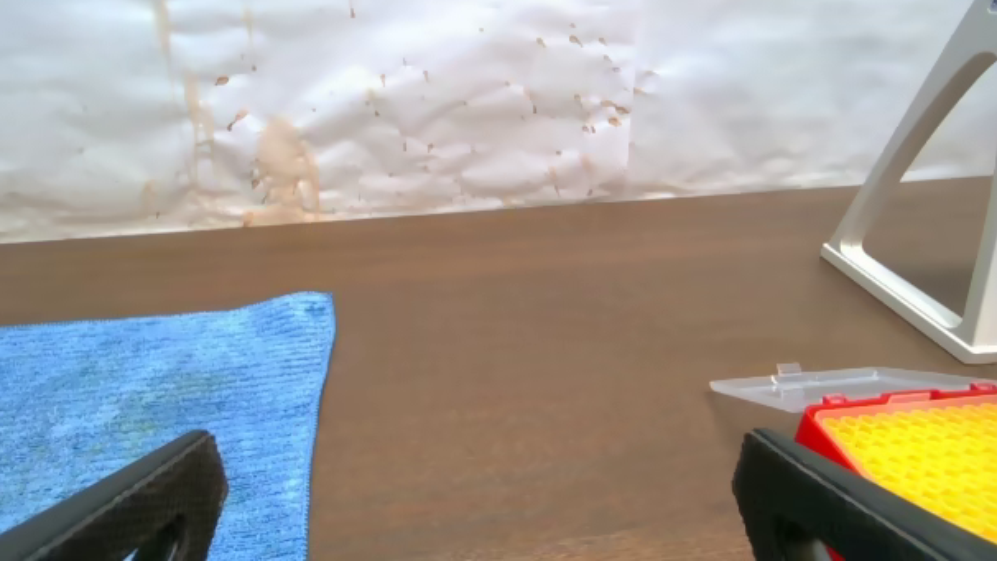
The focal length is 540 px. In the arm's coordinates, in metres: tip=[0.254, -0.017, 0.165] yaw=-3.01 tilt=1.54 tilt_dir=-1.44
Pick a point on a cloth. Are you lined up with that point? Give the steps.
Cloth: at (76, 394)
Going straight down, the gripper lands: below the image
Offset right in the image: about -0.280 m
Offset up in the image: about 0.189 m
Image right, in the arm's axes = (cos(yaw), sin(yaw)) = (cos(-3.01), sin(-3.01)) = (-0.991, -0.131)
Image up, in the arm's axes = (-sin(yaw), cos(yaw)) = (0.131, -0.991)
Move = offset right * image right + offset up * image up = -0.280 * (-0.991, -0.131) + 0.189 * (0.131, -0.991) = (0.302, -0.151) m
Goal = tip + move = (0.254, -0.017) + (0.302, -0.151) = (0.556, -0.168) m
Length of the move = sqrt(0.302^2 + (-0.151)^2) = 0.338 m
Lined up (within 0.02 m)? 0.338 >= 0.02, so no
